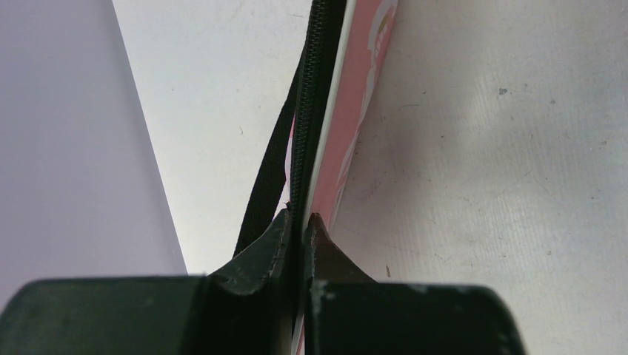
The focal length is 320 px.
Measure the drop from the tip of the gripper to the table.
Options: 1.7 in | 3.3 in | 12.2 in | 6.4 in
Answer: 6.4 in
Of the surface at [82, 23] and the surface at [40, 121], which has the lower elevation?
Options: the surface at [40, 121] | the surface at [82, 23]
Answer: the surface at [82, 23]
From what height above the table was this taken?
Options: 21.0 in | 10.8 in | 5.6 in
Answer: 10.8 in
